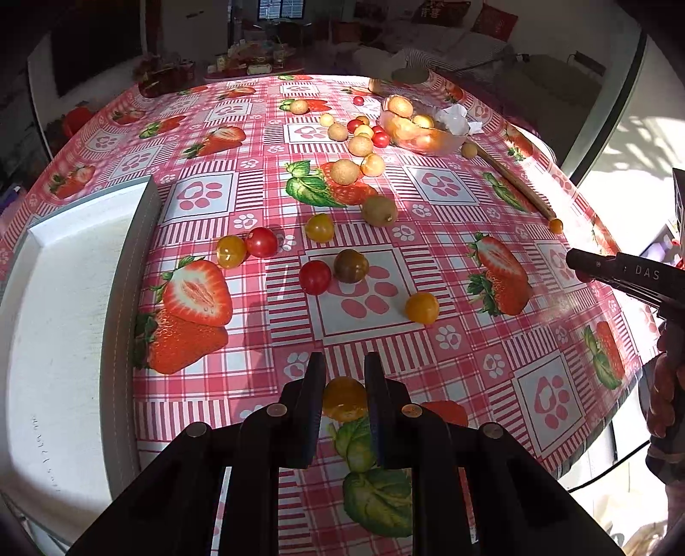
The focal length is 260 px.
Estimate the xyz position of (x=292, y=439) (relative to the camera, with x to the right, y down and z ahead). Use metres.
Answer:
(-0.015, 0.048, 0.068)

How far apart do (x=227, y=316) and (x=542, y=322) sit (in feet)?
0.81

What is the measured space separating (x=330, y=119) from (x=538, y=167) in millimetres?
344

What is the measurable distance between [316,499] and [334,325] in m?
0.10

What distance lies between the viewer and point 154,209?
18.6cm

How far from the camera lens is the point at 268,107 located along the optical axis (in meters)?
0.36

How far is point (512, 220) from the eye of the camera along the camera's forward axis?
25.7cm

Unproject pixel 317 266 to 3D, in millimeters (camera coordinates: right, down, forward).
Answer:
(-15, -7, 162)

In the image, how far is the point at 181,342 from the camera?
5.49 inches

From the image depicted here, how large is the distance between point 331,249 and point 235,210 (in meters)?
0.09

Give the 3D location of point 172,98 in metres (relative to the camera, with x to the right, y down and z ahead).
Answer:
(-0.393, -0.424, 0.413)

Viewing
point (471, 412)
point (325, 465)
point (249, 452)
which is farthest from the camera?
point (471, 412)

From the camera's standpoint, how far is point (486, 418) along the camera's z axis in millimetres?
133

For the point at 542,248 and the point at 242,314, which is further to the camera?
the point at 542,248

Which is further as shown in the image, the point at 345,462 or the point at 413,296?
the point at 413,296

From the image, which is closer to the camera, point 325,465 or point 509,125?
point 325,465

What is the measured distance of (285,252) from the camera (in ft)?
0.62

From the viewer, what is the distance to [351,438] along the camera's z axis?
0.12 meters

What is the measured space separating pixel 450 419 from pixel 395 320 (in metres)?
0.07

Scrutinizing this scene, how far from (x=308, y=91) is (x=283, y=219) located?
1.293ft

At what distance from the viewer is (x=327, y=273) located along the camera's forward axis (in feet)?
0.53

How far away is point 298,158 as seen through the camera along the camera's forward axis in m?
0.27

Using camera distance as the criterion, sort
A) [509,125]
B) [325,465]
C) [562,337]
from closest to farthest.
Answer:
1. [325,465]
2. [562,337]
3. [509,125]
